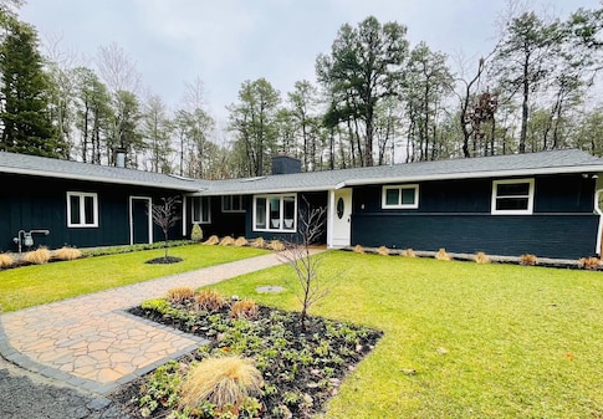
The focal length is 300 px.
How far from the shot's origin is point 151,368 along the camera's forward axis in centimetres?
255

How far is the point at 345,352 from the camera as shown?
9.80ft

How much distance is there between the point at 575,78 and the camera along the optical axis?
55.0 feet

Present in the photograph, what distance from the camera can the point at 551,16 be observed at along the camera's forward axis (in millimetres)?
16489

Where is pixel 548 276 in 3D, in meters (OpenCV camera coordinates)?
(5.28, 1.46, 6.99)

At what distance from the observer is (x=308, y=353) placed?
2.90 metres

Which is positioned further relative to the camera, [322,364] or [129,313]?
[129,313]

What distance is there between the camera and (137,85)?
1968 cm

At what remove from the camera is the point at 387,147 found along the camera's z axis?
78.4 feet

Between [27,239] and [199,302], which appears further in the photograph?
[27,239]

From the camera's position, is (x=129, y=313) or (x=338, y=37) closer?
(x=129, y=313)

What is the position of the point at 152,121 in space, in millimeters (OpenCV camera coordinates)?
(-11483, -6731, 21997)

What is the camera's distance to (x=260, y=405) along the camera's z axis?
6.88ft

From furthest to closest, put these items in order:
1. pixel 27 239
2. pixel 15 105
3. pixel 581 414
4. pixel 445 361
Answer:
pixel 15 105, pixel 27 239, pixel 445 361, pixel 581 414

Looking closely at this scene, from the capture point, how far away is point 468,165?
10484 millimetres

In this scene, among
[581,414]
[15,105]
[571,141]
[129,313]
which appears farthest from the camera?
[571,141]

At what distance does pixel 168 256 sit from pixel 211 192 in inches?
182

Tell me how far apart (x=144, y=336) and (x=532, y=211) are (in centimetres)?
1027

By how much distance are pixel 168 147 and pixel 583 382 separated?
25207 millimetres

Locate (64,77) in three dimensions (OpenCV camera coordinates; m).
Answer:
(-14.89, -8.24, 17.55)

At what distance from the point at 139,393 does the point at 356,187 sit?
10077 millimetres

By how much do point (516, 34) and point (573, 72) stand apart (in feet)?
11.0

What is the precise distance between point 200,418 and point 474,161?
11748 millimetres
